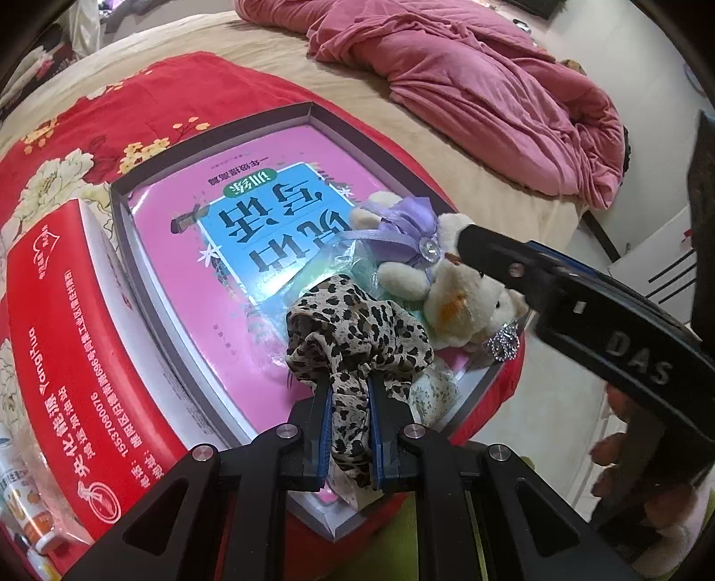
From the camera's point of view, is pixel column 456, row 519 more than 3 in away? Answer yes or no.
No.
Which of these is closer to the viewer: pixel column 468, row 484 or pixel column 485, row 229?
It's pixel column 468, row 484.
Is pixel column 500, row 168 less than 20 in from the camera? Answer yes or no.
Yes.
What's the z-distance of pixel column 428, row 439 from the camera?
Estimated at 2.8 in.
What is the depth value of pixel column 424, row 229?
Depth: 5.8 in.
I'm wondering how far pixel column 428, row 439 is from pixel column 500, row 168.
15.7 in or so.
Is pixel column 285, row 194 more distant from the camera than 3.4 in? Answer yes or no.
Yes.
